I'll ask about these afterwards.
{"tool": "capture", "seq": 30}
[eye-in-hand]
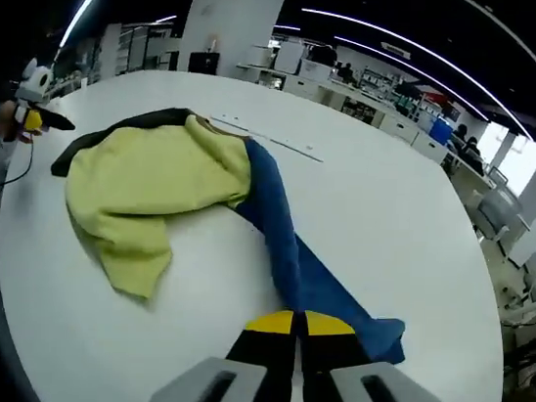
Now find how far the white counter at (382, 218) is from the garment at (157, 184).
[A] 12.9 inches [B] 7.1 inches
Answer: A
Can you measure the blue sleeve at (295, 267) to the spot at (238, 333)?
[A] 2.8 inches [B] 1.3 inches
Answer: A
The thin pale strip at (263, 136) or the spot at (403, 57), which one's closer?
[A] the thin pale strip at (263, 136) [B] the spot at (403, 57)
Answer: A
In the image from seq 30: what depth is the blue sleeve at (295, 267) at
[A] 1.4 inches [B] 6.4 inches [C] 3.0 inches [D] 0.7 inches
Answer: B
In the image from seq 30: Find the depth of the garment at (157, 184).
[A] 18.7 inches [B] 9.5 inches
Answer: B
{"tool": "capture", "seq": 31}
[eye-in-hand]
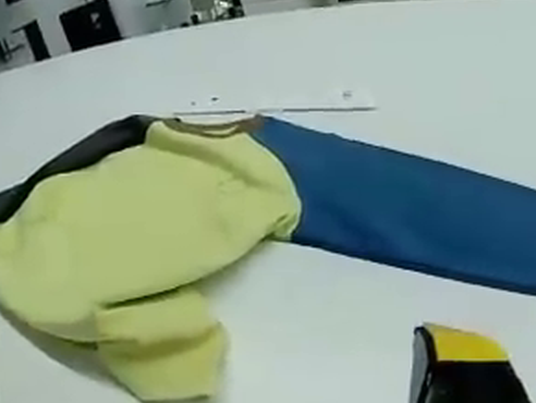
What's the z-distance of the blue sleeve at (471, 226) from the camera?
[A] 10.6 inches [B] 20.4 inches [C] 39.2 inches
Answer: A
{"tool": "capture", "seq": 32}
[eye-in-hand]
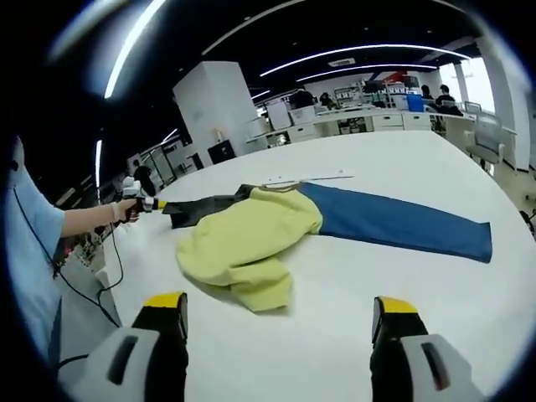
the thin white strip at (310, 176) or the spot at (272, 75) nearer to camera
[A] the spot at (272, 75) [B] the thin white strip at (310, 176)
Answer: B
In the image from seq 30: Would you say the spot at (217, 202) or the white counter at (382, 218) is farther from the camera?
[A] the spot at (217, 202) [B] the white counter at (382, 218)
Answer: B
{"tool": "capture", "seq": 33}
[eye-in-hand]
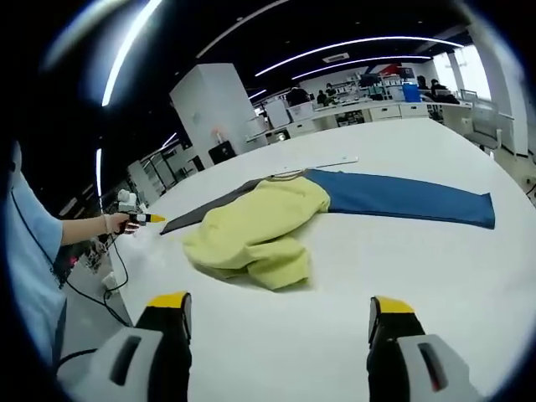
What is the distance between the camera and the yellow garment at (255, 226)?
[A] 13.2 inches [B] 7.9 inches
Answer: A
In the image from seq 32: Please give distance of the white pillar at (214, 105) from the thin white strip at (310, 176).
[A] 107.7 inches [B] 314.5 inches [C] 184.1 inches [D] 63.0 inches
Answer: A
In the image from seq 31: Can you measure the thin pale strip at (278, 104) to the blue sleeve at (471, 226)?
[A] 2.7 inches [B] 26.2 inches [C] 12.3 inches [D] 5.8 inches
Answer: C
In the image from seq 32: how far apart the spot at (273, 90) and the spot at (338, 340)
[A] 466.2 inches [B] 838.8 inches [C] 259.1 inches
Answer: C
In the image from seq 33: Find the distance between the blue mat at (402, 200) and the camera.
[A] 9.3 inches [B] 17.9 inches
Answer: A
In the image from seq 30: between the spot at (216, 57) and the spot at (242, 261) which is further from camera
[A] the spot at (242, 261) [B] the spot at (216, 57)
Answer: B
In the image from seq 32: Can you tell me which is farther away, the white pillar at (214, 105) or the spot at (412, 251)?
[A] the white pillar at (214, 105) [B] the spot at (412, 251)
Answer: A
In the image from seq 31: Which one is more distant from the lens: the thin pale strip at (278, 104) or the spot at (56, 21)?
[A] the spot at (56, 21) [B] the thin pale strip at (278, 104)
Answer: A
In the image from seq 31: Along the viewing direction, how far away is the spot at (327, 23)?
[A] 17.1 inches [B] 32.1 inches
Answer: B
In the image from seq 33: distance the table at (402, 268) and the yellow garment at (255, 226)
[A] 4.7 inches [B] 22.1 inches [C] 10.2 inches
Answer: C
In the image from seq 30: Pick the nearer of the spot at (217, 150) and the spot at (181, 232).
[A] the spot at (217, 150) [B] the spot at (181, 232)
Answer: B
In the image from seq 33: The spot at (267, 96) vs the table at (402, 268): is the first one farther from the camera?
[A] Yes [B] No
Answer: A
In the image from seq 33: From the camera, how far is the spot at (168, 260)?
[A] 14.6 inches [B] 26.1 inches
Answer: A
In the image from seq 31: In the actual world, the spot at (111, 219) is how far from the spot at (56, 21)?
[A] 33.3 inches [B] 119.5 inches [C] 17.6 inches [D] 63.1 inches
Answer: B
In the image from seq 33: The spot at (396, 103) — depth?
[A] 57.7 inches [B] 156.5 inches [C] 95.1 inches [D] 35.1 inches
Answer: A
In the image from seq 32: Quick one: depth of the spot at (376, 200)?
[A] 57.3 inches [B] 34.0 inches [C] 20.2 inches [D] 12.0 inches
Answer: D
